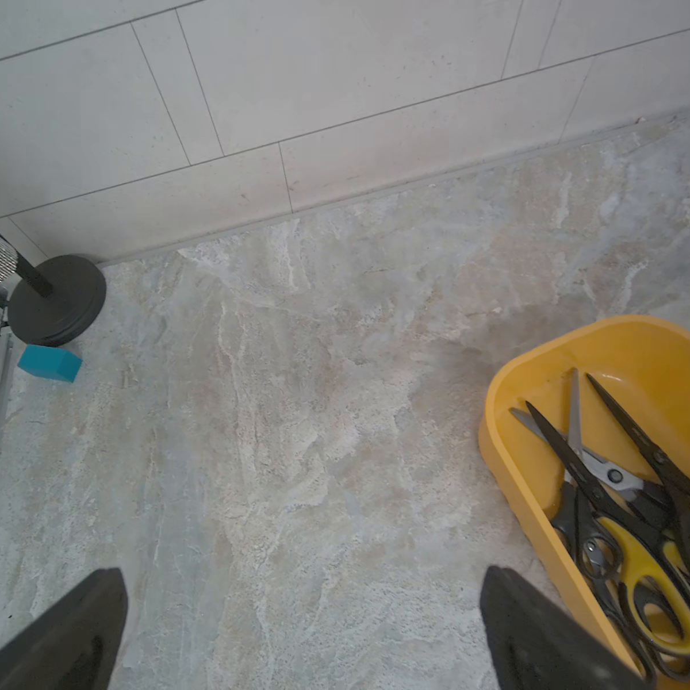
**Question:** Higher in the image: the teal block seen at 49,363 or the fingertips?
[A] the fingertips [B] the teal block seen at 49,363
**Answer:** B

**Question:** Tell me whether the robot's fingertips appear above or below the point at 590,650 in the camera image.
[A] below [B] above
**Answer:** B

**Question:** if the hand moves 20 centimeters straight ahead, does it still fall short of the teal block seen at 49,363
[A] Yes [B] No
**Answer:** A

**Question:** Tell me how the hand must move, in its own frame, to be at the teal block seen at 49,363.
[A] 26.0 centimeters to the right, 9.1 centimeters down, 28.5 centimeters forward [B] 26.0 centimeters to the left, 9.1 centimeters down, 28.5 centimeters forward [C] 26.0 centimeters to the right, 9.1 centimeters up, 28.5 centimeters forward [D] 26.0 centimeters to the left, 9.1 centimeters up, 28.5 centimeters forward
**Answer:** B

